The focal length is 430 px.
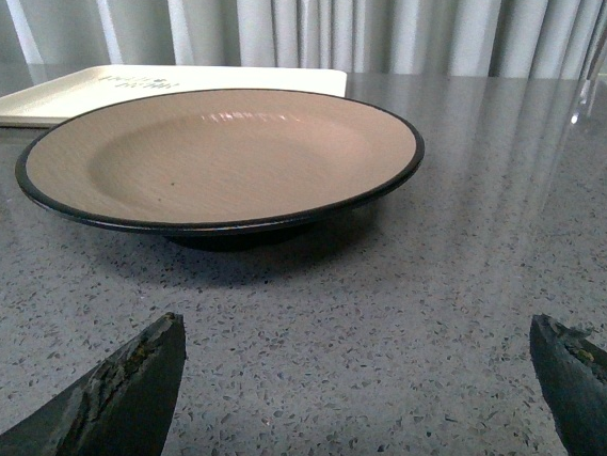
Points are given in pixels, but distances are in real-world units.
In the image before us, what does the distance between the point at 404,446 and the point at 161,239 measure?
0.563 ft

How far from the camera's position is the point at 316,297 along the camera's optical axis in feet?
0.66

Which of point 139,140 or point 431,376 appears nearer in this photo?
point 431,376

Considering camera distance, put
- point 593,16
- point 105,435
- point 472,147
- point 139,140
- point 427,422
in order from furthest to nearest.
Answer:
1. point 593,16
2. point 472,147
3. point 139,140
4. point 427,422
5. point 105,435

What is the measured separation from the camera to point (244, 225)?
0.17 meters

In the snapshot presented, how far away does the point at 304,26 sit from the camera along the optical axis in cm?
66.4

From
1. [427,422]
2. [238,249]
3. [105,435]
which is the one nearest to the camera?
[105,435]

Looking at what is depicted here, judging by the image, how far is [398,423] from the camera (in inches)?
5.57

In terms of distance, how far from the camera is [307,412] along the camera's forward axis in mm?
146

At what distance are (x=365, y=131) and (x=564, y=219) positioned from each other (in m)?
0.14

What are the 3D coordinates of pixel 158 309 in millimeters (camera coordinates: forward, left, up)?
(194, 66, -37)

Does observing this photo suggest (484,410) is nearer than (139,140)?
Yes

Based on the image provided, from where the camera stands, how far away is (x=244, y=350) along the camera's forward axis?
17.1cm

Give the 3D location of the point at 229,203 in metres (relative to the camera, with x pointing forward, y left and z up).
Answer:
(0.255, 0.044, 0.015)

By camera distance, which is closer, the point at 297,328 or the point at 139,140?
the point at 297,328

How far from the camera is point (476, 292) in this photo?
0.662 feet

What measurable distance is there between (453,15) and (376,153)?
0.53 meters

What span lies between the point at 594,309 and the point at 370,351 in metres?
0.11

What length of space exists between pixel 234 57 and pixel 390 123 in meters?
0.53

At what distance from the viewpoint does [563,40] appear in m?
0.62

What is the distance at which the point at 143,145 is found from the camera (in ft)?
0.95

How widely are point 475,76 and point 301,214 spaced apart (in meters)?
0.61

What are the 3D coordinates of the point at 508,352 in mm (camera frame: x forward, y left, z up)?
(168, -82, -50)
